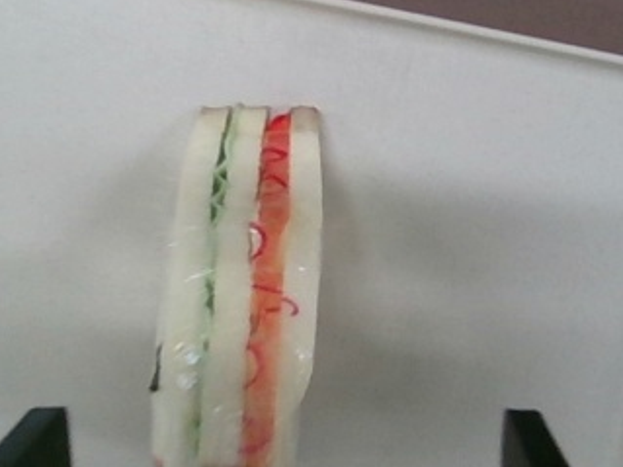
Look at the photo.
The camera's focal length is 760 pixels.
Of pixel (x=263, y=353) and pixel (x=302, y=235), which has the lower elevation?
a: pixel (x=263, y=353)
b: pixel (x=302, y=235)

b

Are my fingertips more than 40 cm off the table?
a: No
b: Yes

a

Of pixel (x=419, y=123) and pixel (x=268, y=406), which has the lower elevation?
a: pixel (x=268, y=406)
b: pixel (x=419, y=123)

b

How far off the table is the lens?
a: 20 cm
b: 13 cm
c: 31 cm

c

